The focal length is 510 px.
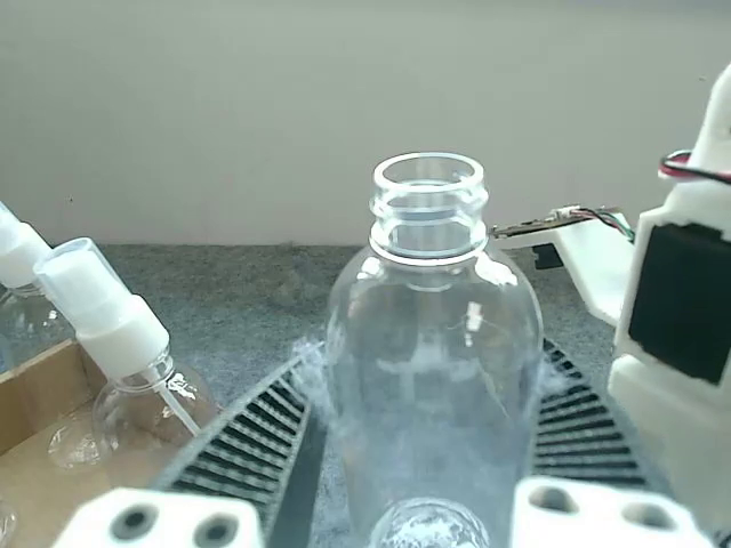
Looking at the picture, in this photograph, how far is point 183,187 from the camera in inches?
17.49

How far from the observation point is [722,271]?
0.392ft

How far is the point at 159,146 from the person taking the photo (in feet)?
1.400

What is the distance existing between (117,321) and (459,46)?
34.3 centimetres

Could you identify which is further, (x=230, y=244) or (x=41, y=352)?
(x=230, y=244)

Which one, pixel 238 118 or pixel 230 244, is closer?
pixel 238 118

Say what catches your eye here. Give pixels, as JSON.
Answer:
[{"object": "open bottle", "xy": [430, 344]}]

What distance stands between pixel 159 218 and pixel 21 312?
252 millimetres

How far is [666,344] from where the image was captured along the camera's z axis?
136 mm

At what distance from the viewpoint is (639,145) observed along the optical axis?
1.466 ft

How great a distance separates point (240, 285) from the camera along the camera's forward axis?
413mm

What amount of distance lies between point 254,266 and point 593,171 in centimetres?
30.8

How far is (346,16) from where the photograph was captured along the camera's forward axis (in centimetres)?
38.6

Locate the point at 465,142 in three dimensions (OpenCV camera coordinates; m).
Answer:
(0.086, -0.111, 0.438)

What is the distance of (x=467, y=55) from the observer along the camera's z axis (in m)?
0.404

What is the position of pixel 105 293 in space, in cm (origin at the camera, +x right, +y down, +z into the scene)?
(-7.7, 0.6, 15.4)

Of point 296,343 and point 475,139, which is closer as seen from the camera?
point 296,343

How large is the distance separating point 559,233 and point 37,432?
0.276 m
